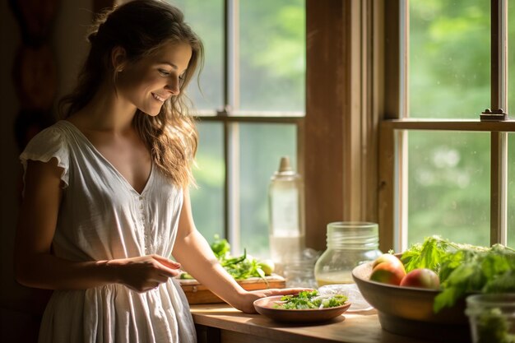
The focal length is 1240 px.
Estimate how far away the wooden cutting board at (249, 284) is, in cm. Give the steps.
Opposite edges: (183, 290), (285, 285)
Actual size ≈ 22.5 cm
Apparent size = sqrt((285 - 183)^2 + (290 - 285)^2) = 102 px
Depth = focal length * actual size / apparent size = 1240 * 22.5 / 102 = 273.5 cm
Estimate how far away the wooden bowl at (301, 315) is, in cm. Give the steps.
Opposite edges: (253, 304), (346, 311)
Actual size ≈ 18.3 cm
Apparent size = sqrt((346 - 253)^2 + (311 - 304)^2) = 93 px
Depth = focal length * actual size / apparent size = 1240 * 18.3 / 93 = 244.0 cm
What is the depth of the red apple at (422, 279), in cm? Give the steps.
Opposite edges: (401, 280), (440, 284)
Actual size ≈ 7.0 cm
Apparent size = sqrt((440 - 401)^2 + (284 - 280)^2) = 39 px
Depth = focal length * actual size / apparent size = 1240 * 7.0 / 39 = 222.6 cm
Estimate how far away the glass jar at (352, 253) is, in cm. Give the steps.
Opposite edges: (321, 254), (382, 253)
Actual size ≈ 13.1 cm
Apparent size = sqrt((382 - 321)^2 + (254 - 253)^2) = 61 px
Depth = focal length * actual size / apparent size = 1240 * 13.1 / 61 = 266.3 cm
